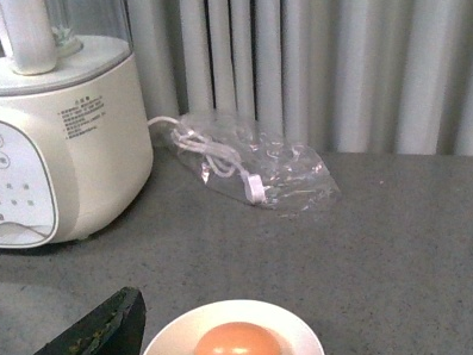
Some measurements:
### Want to know: the bowl @ (168, 352) or the white blender @ (31, 148), nearer the gripper tips? Tell me briefly.
The nearer one: the bowl.

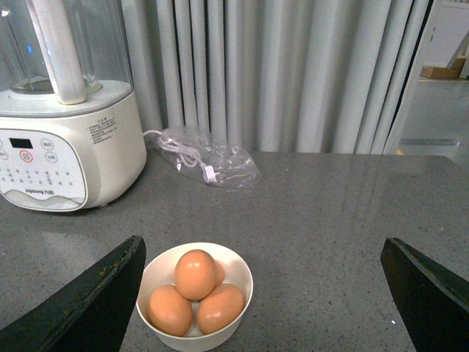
### Want to know: the bowl @ (158, 271) or the white blender @ (72, 144), nearer the gripper tips? Tell me briefly.
The nearer one: the bowl.

